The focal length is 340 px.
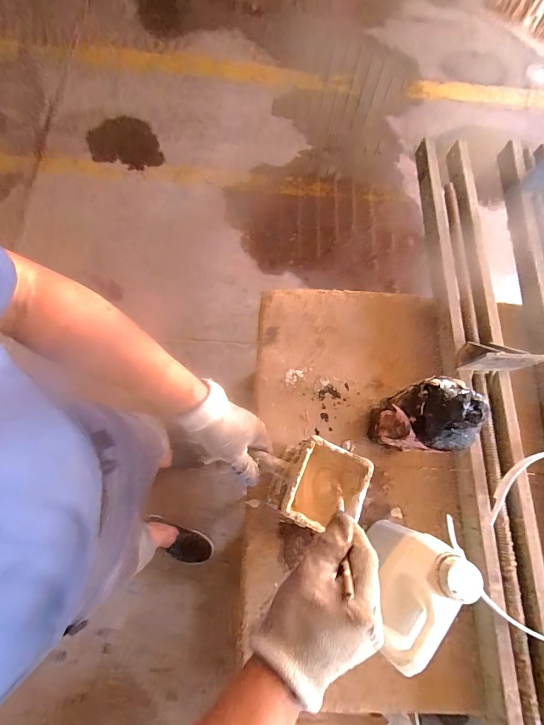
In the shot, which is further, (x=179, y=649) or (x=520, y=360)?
(x=179, y=649)

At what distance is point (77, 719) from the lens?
106.6cm

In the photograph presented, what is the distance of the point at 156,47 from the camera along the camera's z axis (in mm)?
1849

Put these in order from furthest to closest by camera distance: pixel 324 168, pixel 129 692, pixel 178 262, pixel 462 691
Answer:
pixel 324 168
pixel 178 262
pixel 129 692
pixel 462 691

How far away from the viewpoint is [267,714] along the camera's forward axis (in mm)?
247

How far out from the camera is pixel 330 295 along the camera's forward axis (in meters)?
0.733

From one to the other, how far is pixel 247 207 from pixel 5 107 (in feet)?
4.440

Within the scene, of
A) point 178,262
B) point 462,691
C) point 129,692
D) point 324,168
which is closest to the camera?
point 462,691

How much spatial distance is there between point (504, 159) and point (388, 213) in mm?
1097

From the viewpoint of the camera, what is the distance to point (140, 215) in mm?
1636

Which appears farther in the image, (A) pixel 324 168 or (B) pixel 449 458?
(A) pixel 324 168

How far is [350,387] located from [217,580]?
96.7cm

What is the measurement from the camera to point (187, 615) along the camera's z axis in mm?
1151

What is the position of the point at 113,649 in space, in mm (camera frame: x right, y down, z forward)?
(-525, 952, 1117)

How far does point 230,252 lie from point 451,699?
1.581 meters

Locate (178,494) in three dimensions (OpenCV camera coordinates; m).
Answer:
(-0.371, 0.523, 1.337)

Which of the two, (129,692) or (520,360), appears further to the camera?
(129,692)

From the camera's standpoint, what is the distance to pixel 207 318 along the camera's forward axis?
4.777ft

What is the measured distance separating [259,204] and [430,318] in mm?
1277

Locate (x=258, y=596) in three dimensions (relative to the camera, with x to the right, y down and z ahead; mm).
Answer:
(-23, 393, 567)

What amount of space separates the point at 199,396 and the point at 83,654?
1266mm

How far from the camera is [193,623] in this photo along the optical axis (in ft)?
3.722

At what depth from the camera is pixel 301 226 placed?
67.63 inches
